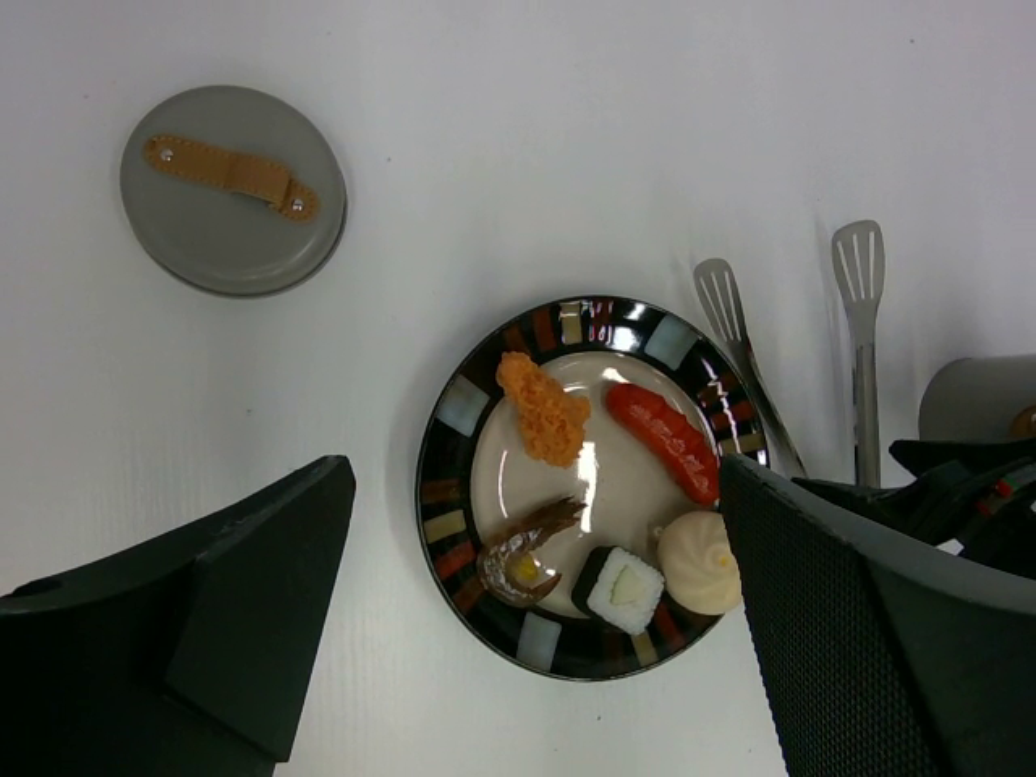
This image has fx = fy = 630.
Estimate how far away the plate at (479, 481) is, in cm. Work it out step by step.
Actual size ~ 21.9 cm
Edges: (526, 667), (642, 303)
Size in the image = sqrt((642 - 526)**2 + (667 - 303)**2) = 382 px
Distance = focal length * actual size / size in the image = 630 * 21.9 / 382 = 36.1 cm
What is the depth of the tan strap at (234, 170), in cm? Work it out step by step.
Actual size ~ 2.0 cm
Edges: (227, 190), (241, 152)
Size in the image = sqrt((241 - 227)**2 + (190 - 152)**2) = 40 px
Distance = focal length * actual size / size in the image = 630 * 2.0 / 40 = 31.5 cm
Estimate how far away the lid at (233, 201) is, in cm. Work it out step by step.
Actual size ~ 10.7 cm
Edges: (233, 86), (233, 295)
Size in the image = 295 - 86 = 209 px
Distance = focal length * actual size / size in the image = 630 * 10.7 / 209 = 32.3 cm
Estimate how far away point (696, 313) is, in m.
0.418
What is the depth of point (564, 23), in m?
0.401
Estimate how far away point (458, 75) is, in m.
0.379
